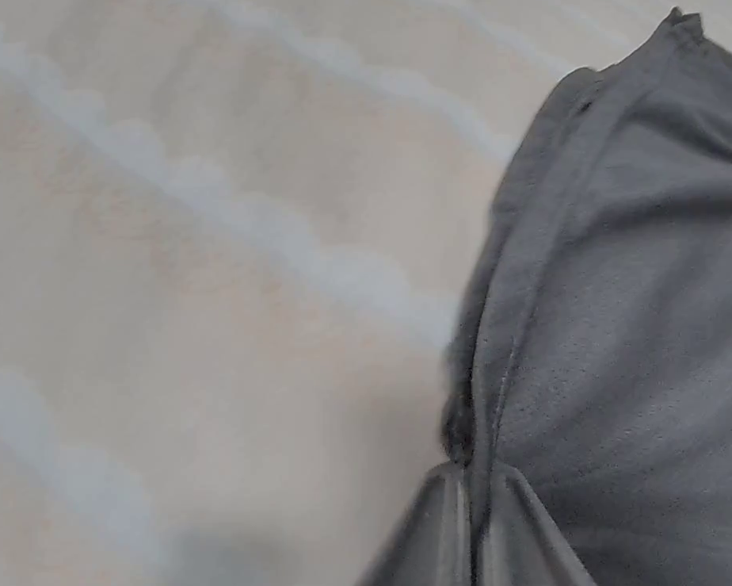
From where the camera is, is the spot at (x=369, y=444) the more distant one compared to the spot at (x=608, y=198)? No
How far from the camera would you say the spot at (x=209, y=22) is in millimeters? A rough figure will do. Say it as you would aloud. One hundred forty-six millimetres
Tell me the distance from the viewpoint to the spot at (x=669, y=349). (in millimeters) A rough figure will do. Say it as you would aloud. One hundred one millimetres
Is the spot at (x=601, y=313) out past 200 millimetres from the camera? No
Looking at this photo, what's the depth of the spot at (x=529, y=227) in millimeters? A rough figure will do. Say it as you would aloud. One hundred seventeen millimetres
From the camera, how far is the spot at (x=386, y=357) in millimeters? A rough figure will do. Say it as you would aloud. One hundred two millimetres
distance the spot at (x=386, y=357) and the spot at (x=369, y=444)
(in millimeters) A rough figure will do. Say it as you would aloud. Twenty-one millimetres
